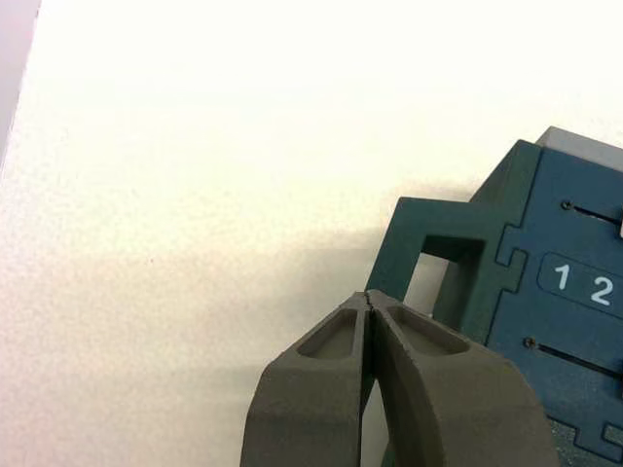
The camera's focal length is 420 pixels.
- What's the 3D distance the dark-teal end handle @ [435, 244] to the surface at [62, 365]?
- 21.6 centimetres
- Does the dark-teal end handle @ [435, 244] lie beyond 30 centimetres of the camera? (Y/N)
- N
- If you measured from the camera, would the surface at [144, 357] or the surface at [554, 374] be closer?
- the surface at [554, 374]
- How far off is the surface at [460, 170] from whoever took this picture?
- 25.2 centimetres
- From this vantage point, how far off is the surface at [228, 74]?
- 28.4 centimetres
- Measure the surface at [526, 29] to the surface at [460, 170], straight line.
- 11.4 centimetres
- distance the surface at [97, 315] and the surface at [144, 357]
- 3.8 centimetres
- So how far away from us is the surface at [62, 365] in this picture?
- 24.5 centimetres
